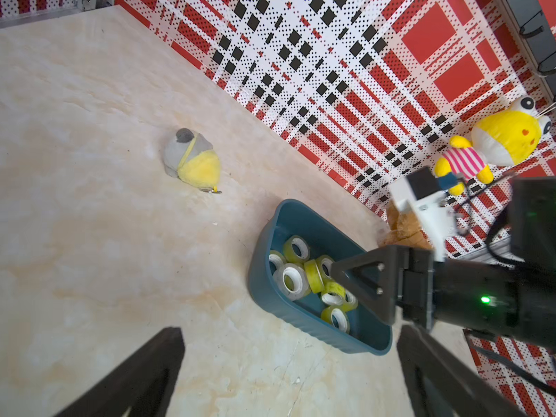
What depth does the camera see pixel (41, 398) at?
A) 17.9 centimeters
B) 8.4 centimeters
A
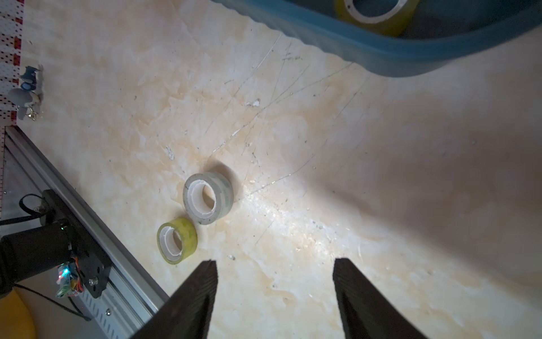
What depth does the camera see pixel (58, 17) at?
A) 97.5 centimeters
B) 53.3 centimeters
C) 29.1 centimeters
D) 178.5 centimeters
C
